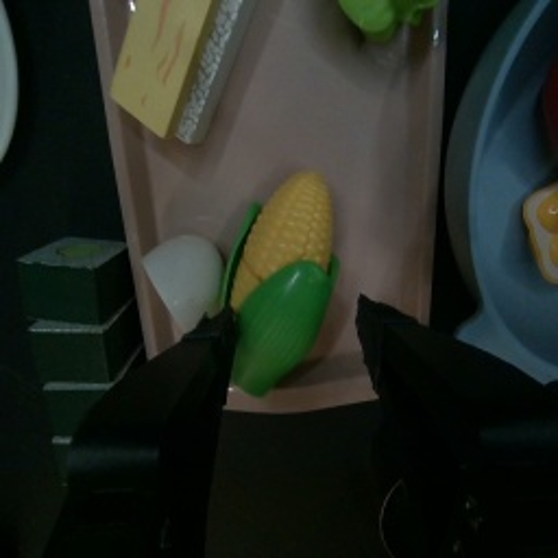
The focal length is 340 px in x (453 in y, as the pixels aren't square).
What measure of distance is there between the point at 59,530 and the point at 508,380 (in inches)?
3.97

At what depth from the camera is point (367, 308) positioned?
0.13m

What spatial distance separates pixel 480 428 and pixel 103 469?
7.9 cm

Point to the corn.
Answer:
(295, 236)

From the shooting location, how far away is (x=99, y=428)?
0.242ft

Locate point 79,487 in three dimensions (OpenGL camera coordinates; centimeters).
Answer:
(-4.2, -3.3, -7.1)

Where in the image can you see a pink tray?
(371, 153)

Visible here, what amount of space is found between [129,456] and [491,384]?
82 millimetres

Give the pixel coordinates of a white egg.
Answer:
(182, 273)

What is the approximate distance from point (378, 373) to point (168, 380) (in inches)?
2.99

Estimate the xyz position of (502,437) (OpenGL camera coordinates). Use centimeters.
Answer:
(4.7, -2.5, -7.1)

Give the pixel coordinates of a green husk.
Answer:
(280, 332)

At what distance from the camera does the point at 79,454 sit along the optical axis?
2.80 inches

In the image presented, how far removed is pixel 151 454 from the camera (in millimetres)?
71

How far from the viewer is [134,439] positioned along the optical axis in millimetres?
72

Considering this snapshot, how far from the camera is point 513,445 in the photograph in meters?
0.07

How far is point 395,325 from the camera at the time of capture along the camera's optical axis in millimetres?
112

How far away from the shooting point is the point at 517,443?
0.234 feet

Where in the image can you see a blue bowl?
(519, 197)

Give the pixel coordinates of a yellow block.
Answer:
[175,66]
